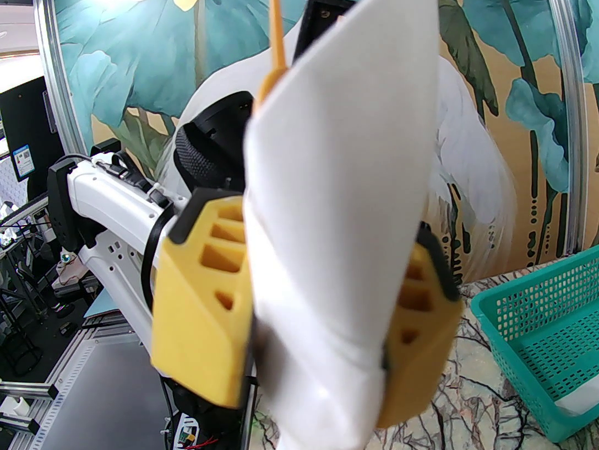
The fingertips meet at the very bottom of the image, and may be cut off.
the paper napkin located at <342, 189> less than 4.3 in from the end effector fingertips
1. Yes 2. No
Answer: 1.
